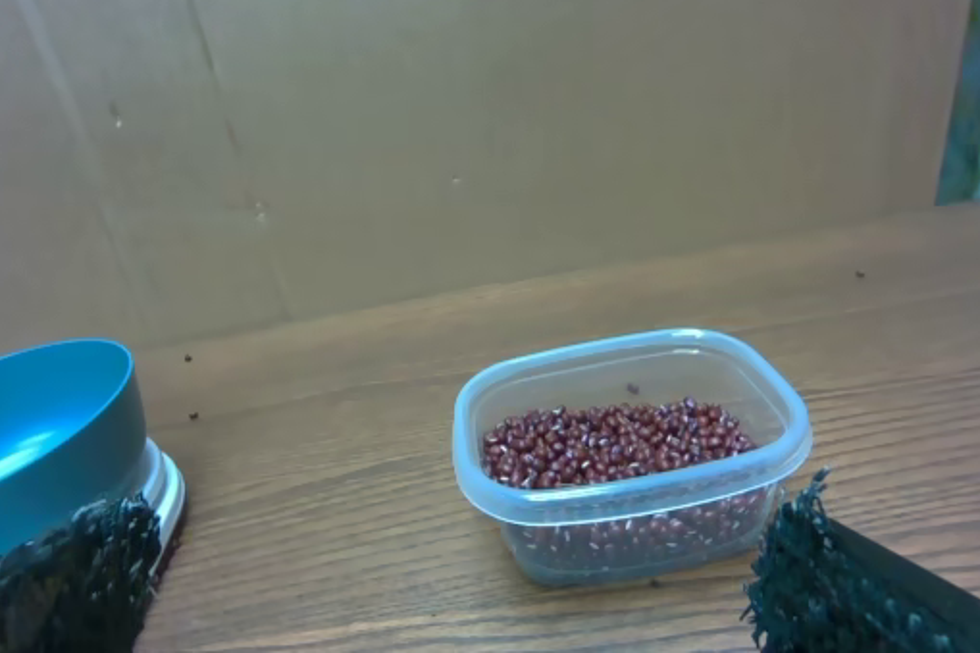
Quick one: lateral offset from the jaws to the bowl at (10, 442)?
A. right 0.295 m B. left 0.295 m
B
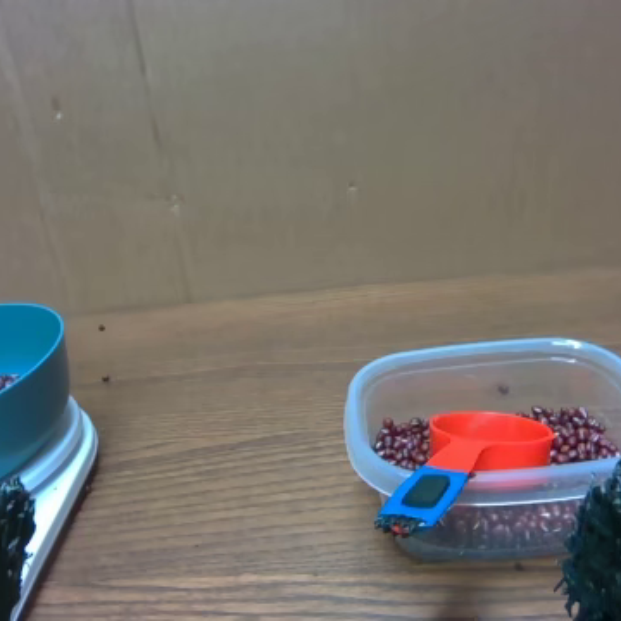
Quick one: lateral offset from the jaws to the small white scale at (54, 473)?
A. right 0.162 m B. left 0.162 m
B
